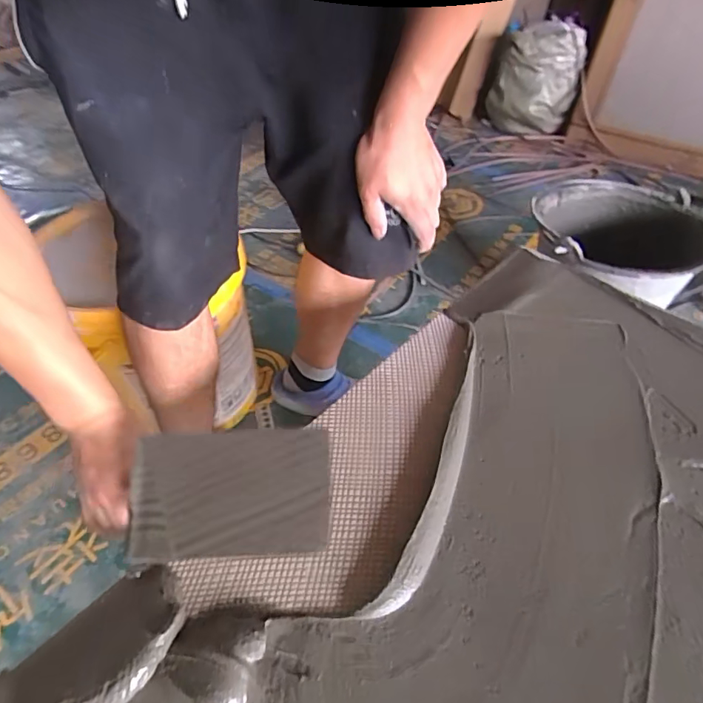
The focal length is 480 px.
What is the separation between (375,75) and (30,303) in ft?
1.23

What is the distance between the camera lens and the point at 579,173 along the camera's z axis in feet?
4.92

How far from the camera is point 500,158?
1.57m

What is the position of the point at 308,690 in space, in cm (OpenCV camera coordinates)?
(-2.9, 23.5, 33.1)

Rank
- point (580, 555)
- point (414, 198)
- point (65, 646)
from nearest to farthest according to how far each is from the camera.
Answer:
1. point (65, 646)
2. point (580, 555)
3. point (414, 198)

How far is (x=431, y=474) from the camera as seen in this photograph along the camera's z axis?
431 mm

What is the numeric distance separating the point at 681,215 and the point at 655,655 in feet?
2.80

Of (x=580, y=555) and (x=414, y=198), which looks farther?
(x=414, y=198)

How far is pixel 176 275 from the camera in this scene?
0.48 metres

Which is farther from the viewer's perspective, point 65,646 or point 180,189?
point 180,189

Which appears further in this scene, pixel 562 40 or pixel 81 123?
pixel 562 40

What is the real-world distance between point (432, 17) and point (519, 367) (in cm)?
34.5

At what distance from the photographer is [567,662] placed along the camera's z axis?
344 millimetres

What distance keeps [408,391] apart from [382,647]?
0.24 meters

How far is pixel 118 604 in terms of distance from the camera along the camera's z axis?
14.59 inches

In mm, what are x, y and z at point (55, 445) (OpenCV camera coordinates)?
(-541, 171, 877)

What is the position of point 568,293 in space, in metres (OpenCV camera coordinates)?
(0.274, -0.073, 0.602)

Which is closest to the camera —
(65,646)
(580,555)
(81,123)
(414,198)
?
(65,646)

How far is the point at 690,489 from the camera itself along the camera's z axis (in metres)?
0.43

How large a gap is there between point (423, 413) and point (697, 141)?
1.50 metres

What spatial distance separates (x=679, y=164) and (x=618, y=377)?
4.218 ft

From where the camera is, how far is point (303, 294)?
0.71 metres

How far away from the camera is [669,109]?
1507 mm
